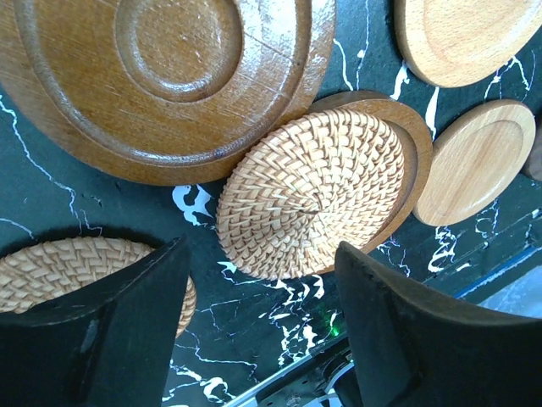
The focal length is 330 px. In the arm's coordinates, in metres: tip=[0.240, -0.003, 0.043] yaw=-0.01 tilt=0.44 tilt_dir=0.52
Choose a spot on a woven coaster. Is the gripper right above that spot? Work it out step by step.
Woven coaster: at (317, 186)
Where the gripper would land: (254, 235)
Gap right in the image ~ 0.030 m
Gap up in the image ~ 0.021 m
Image right, in the arm's axes = (cos(yaw), sin(yaw)) = (cos(-0.01), sin(-0.01)) = (1.000, -0.010)
Image up, in the arm's axes = (-sin(yaw), cos(yaw)) = (0.010, 1.000)
Move = gap right * image right + gap up * image up = 0.030 * (1.000, -0.010) + 0.021 * (0.010, 1.000) = (0.030, 0.021) m
Goal = tip + move = (0.240, -0.003) + (0.030, 0.021) = (0.270, 0.018) m
Distance to move = sqrt(0.030**2 + 0.021**2) = 0.037 m
Lined up (within 0.02 m)? 0.037 >= 0.02, so no
